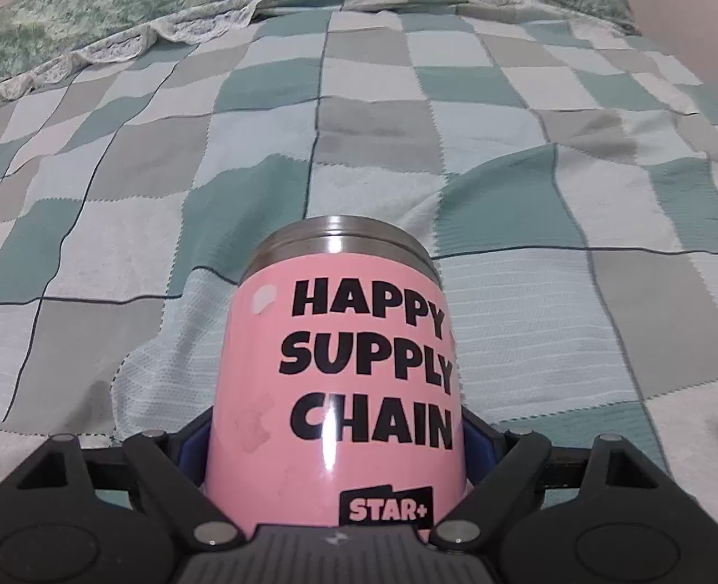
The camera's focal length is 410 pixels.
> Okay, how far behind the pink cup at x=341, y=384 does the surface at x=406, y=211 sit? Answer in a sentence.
The surface at x=406, y=211 sits deeper in the scene than the pink cup at x=341, y=384, by 154 mm.
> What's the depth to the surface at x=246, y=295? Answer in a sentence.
Seen from the camera, the surface at x=246, y=295 lies at a depth of 132 mm.
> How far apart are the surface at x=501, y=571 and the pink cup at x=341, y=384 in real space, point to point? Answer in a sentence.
The surface at x=501, y=571 and the pink cup at x=341, y=384 are 64 mm apart.
